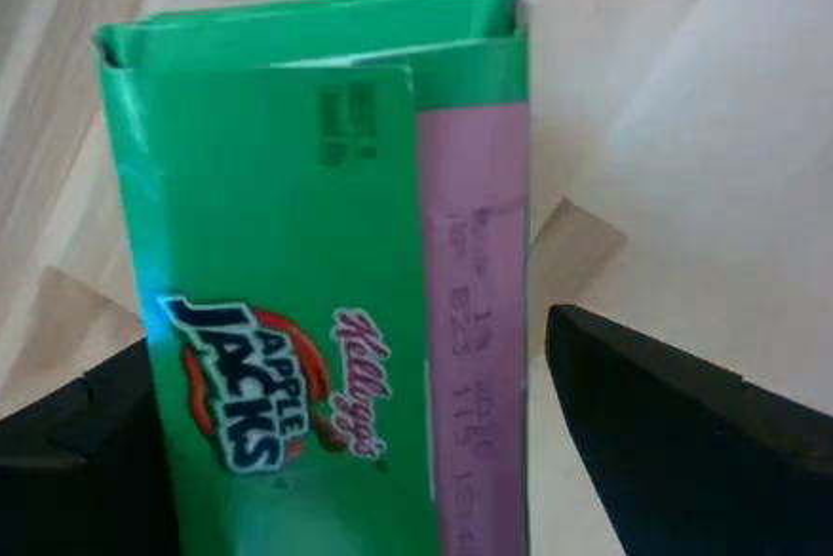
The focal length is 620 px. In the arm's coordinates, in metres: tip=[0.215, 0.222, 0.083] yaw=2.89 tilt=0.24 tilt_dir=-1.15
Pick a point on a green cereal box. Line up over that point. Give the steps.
Green cereal box: at (312, 252)
Where the gripper would land: (393, 326)
Gap right in the image ≈ -0.004 m
Gap up in the image ≈ 0.024 m
Image right, in the arm's axes = (cos(yaw), sin(yaw)) = (cos(2.89), sin(2.89)) = (-0.969, 0.249)
Image up, in the arm's axes = (-sin(yaw), cos(yaw)) = (-0.249, -0.969)
Move = gap right × image right + gap up × image up = -0.004 × (-0.969, 0.249) + 0.024 × (-0.249, -0.969) = (-0.002, -0.024) m
Goal = tip + move = (0.215, 0.222) + (-0.002, -0.024) = (0.213, 0.198) m
Length of the move = √((-0.002)² + (-0.024)²) = 0.024 m
Lined up before the move (within 0.02 m)? 0.024 ≥ 0.02, so no
